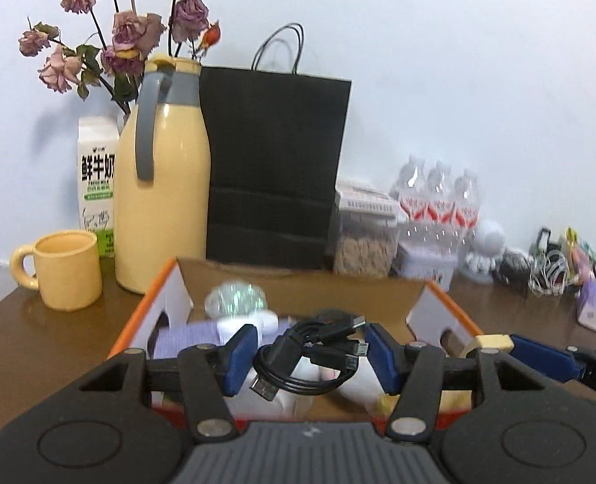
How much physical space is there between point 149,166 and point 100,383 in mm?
318

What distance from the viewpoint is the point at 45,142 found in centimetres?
58.0

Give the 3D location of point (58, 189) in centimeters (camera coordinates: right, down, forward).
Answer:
(-56.0, -12.6, 61.7)

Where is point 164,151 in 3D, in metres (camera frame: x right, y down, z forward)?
(-0.160, -0.108, 0.364)

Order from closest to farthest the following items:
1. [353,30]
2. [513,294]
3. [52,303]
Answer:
[52,303]
[353,30]
[513,294]

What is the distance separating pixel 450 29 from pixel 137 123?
24.39 inches

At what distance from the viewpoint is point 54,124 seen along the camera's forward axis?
22.42 inches

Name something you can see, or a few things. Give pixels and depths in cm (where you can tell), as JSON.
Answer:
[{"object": "coiled black cable", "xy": [311, 360]}, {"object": "yellow thermos", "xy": [161, 202], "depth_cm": 38.1}, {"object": "milk carton", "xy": [97, 182], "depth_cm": 45.4}, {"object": "yellow mug", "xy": [65, 270], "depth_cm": 32.5}, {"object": "block", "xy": [491, 341]}, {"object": "food jar", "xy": [365, 246], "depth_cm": 53.9}]

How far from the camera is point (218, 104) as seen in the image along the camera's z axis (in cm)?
48.9

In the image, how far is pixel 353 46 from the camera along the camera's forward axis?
0.551m

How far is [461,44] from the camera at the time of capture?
0.542 metres

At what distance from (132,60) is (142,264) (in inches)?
11.31

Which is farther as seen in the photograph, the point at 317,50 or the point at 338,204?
the point at 317,50

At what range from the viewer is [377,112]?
595 millimetres

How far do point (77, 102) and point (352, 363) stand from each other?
2.467 feet

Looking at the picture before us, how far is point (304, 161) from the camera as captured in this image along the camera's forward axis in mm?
510

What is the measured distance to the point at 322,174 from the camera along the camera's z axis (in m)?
0.513

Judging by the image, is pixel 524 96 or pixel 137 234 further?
pixel 524 96
